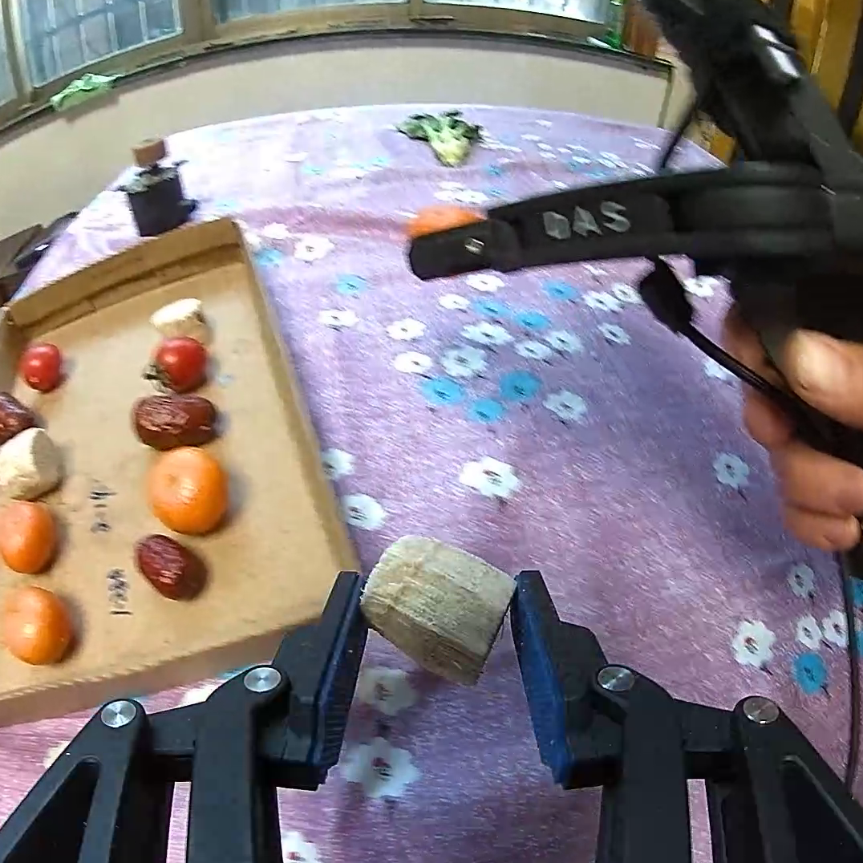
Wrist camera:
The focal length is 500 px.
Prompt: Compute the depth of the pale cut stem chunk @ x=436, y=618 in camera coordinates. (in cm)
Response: 10cm

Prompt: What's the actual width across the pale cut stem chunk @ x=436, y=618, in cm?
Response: 3cm

